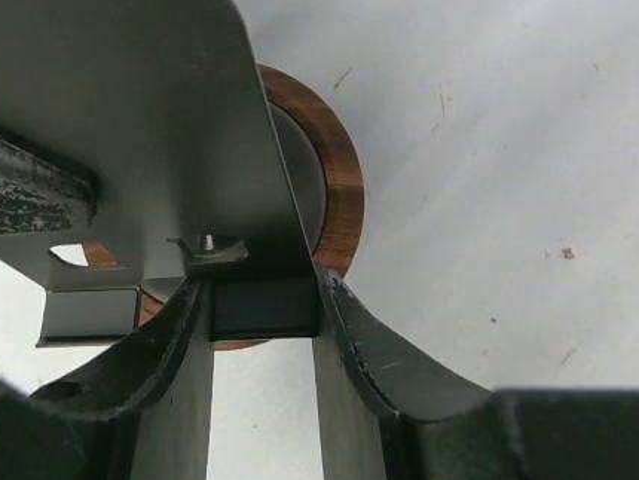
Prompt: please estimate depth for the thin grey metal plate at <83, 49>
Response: 6.9 centimetres

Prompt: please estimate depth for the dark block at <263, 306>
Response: 13.7 centimetres

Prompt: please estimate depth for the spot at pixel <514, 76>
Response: 21.7 centimetres

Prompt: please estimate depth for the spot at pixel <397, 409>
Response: 6.6 centimetres

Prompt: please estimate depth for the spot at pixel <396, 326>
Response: 22.4 centimetres

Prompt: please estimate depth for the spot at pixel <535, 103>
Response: 21.6 centimetres

